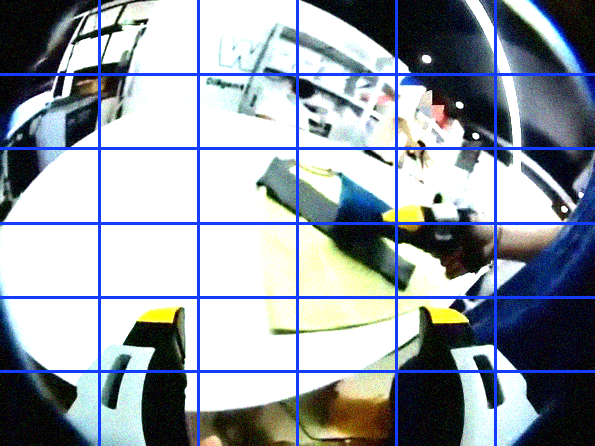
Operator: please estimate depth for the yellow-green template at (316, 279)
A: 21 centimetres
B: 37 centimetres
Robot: A
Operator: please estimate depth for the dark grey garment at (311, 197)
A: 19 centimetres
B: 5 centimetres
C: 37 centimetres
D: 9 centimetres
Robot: C
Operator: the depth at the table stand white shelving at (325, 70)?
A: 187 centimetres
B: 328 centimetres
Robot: A
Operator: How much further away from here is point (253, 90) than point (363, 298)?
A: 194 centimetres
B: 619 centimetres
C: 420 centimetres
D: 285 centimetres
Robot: A
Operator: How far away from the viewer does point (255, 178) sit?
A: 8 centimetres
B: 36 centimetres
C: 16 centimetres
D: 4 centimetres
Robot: B
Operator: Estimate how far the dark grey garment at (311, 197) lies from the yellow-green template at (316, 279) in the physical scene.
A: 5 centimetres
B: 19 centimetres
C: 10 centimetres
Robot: B
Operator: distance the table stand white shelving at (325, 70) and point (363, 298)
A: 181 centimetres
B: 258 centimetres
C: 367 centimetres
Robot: B
